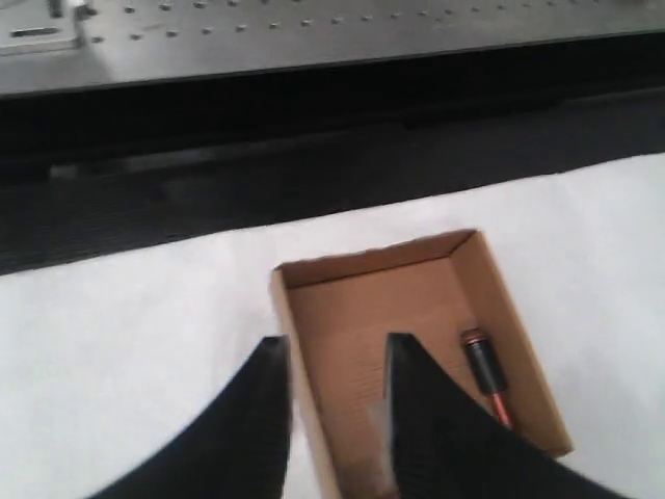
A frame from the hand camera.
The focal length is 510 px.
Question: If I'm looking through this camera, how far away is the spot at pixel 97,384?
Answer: 324 millimetres

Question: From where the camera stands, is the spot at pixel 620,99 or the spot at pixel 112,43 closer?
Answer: The spot at pixel 112,43

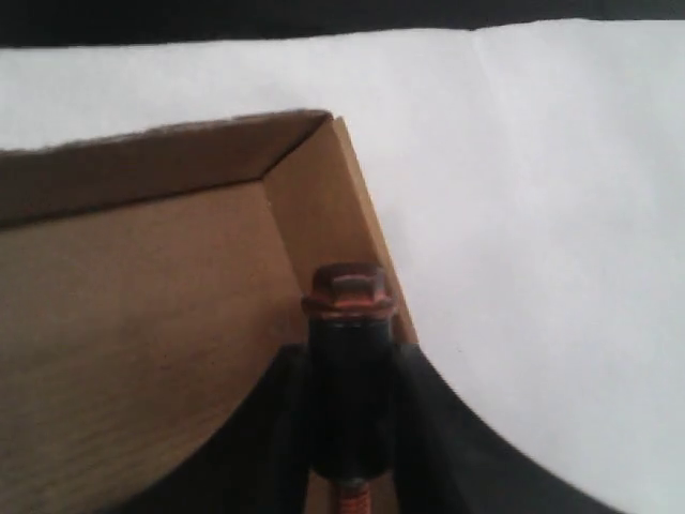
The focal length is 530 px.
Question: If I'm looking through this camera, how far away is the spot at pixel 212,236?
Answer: 172 millimetres

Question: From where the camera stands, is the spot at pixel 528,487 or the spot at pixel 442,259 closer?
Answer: The spot at pixel 528,487

